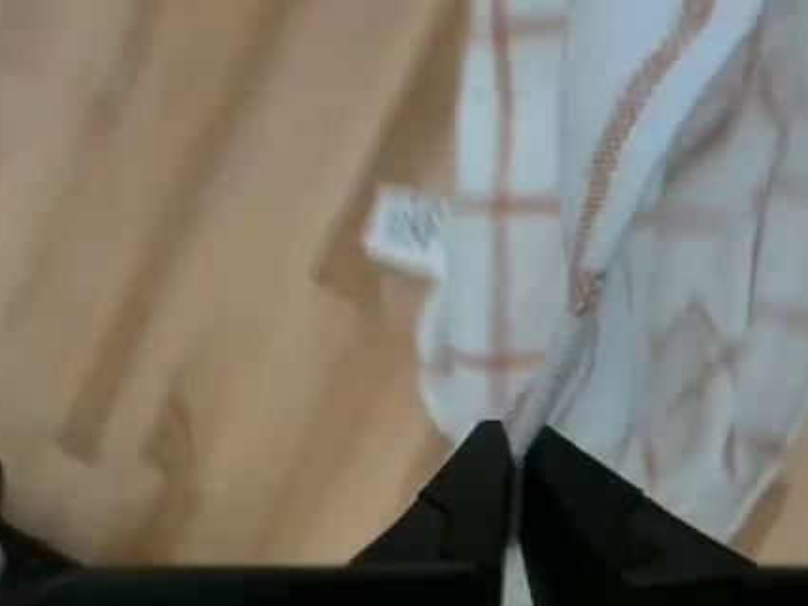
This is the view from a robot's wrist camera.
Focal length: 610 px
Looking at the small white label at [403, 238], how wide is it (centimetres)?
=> 4.0 cm
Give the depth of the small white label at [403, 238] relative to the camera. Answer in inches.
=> 12.6 in
